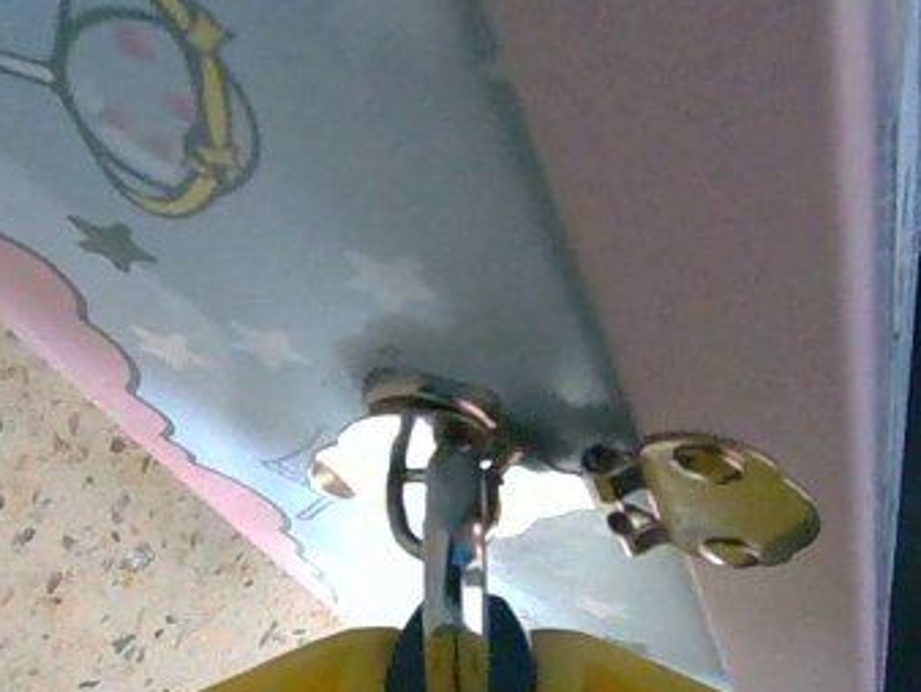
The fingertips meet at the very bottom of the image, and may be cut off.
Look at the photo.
The gap from the gripper tips to the padlock at 450,483 is around 2 centimeters.
